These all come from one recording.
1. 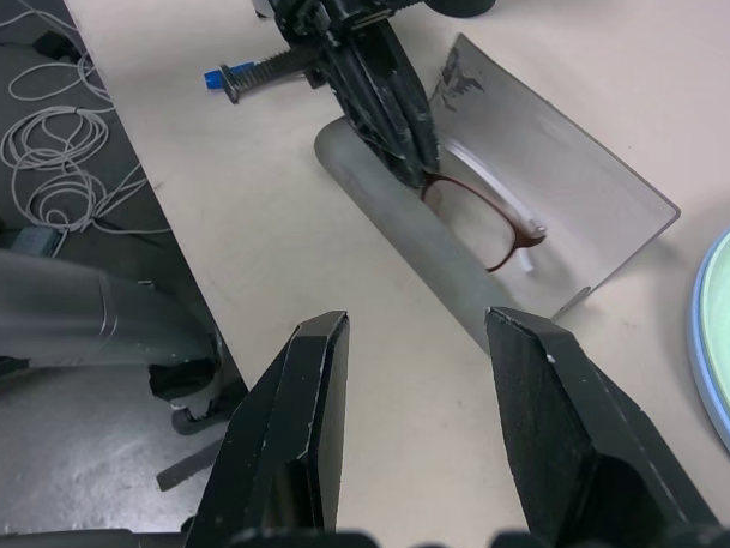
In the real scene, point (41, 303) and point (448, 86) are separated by 361 mm, point to point.
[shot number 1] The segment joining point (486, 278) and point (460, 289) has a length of 13 mm.
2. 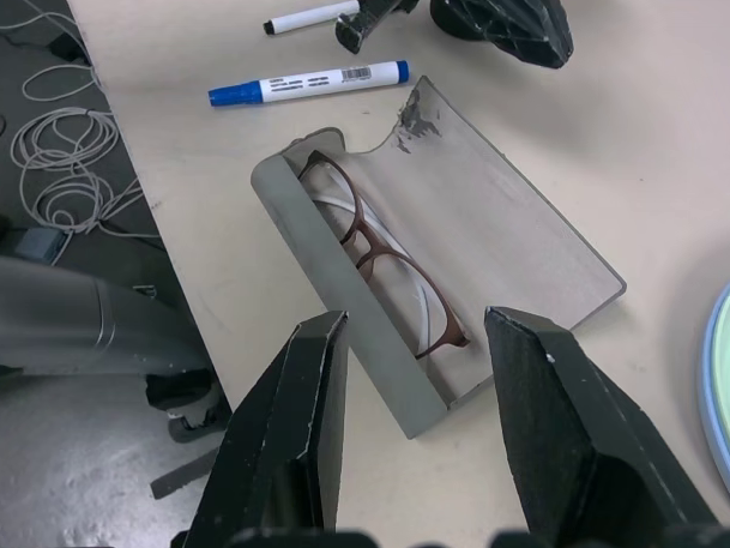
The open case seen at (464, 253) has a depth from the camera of 238 mm.
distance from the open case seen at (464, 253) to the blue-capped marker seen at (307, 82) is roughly 140 mm
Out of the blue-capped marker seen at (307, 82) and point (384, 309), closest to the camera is point (384, 309).
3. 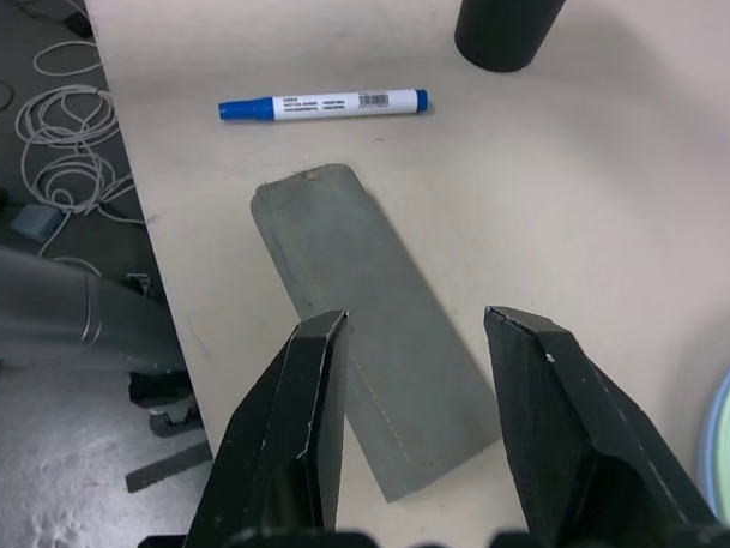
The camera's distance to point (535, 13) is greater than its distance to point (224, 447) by 218 mm.
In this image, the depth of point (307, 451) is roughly 61 mm.
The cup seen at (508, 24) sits 286 mm from the camera.
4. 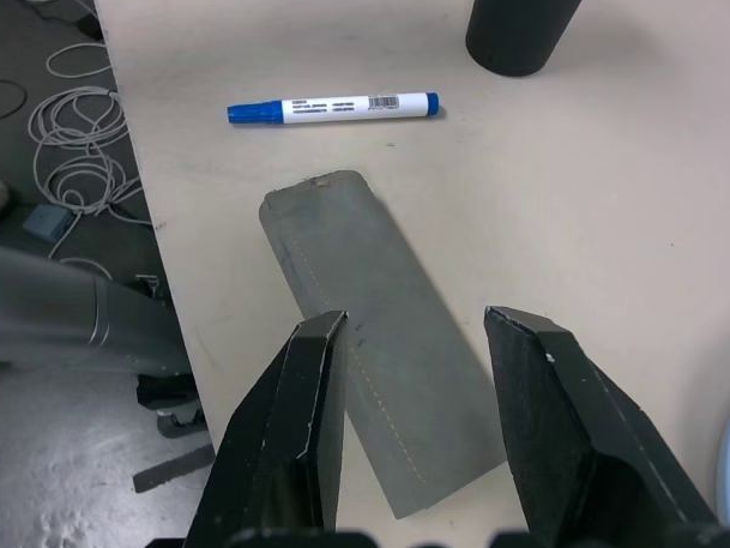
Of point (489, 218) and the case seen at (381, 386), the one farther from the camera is point (489, 218).
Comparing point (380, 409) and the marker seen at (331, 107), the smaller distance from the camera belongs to point (380, 409).
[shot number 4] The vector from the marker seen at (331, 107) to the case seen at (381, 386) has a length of 161 mm.
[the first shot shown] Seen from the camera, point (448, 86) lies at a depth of 265 mm.
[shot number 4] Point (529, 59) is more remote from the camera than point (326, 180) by 50 mm.
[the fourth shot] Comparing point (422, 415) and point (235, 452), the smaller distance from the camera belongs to point (235, 452).
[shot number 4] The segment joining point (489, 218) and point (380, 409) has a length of 123 mm.
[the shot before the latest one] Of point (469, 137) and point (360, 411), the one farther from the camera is point (469, 137).
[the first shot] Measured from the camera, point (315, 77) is 249 mm away.
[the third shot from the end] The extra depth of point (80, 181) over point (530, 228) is 766 mm.
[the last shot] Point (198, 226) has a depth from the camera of 239 mm.
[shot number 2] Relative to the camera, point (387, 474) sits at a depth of 198 mm.
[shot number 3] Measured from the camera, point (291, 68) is 298 mm away.
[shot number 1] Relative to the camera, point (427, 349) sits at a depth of 227 mm.
